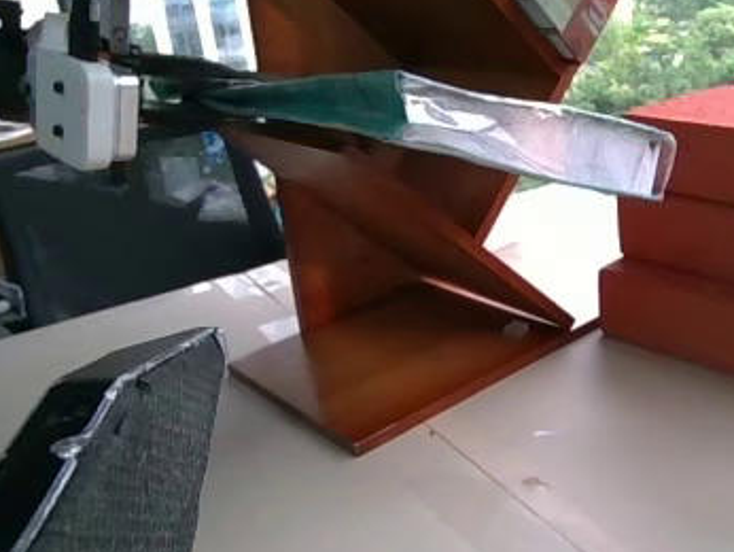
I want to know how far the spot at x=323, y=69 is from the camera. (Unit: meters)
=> 0.593
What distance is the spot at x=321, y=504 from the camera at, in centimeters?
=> 43.7
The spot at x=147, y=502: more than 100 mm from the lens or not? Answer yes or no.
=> No.
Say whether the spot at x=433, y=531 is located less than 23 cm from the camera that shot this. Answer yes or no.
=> No.
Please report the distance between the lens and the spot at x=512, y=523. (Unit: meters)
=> 0.395
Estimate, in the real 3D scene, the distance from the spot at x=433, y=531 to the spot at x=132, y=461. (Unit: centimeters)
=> 34.2
